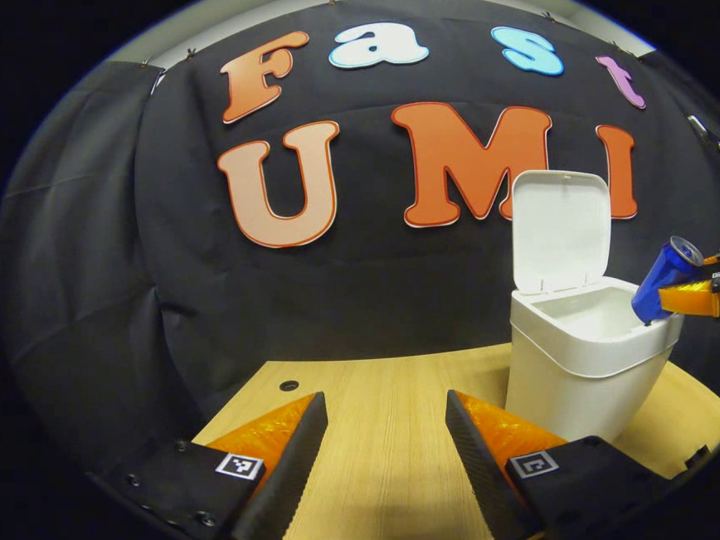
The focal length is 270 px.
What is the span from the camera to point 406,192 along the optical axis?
51.0cm

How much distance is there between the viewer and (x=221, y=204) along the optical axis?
0.574 m

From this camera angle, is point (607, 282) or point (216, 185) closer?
point (607, 282)

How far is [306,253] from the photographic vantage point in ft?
1.925

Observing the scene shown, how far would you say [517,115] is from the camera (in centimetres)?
40.3

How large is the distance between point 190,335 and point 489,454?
2.374 feet

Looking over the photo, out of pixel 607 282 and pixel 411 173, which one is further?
pixel 411 173

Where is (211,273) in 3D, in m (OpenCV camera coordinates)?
(-0.392, 0.005, 0.620)

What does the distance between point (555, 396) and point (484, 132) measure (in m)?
0.539

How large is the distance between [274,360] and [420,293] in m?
0.488

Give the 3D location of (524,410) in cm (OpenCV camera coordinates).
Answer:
(22.7, 22.3, 27.0)

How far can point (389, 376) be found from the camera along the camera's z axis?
1.923 feet

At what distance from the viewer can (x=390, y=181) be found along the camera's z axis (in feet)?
1.658

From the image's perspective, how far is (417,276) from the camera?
22.69 inches

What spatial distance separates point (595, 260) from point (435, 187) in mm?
342

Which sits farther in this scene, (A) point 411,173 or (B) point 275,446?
(A) point 411,173

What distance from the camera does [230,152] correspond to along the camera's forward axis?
0.519 m

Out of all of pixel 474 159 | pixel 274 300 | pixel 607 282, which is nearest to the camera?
pixel 607 282

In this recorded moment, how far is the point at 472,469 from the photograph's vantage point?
70mm

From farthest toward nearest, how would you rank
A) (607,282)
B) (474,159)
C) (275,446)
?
1. (474,159)
2. (607,282)
3. (275,446)

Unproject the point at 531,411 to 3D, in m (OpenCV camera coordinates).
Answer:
(0.222, 0.213, 0.249)

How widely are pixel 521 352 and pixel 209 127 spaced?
33.46 inches

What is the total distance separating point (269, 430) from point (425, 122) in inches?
22.52
